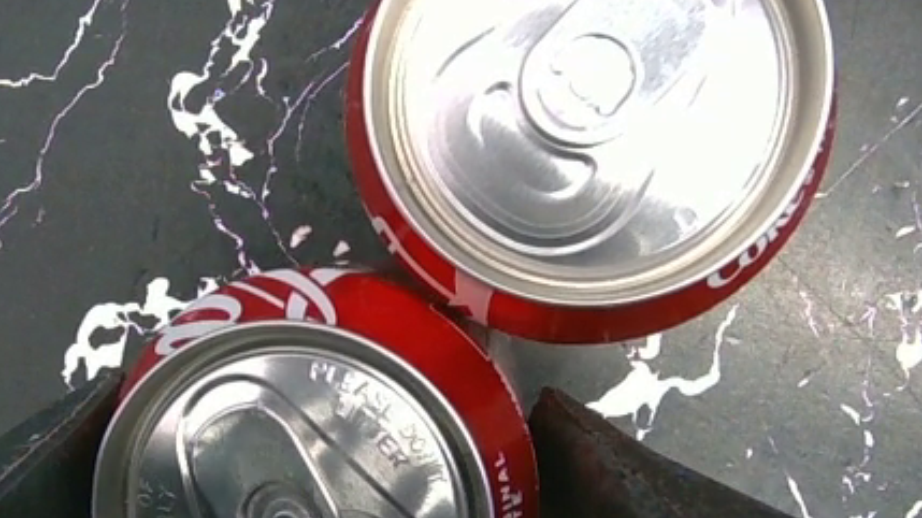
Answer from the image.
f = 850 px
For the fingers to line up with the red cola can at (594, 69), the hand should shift 0.032 m right.
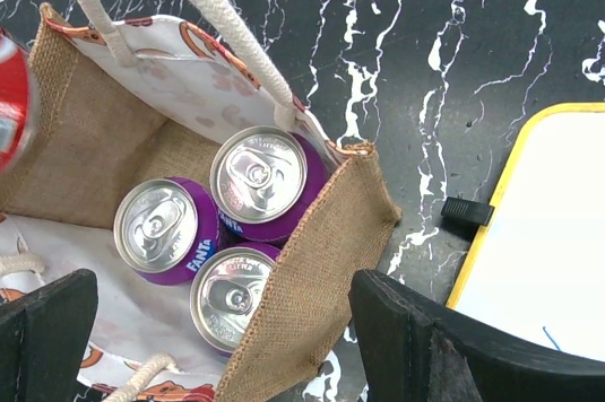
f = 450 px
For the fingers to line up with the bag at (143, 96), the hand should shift 0.063 m left.
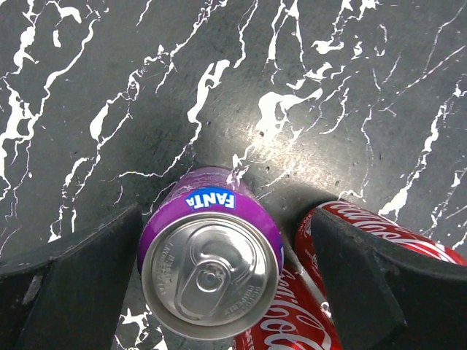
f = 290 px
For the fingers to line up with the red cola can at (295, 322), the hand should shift 0.038 m right.
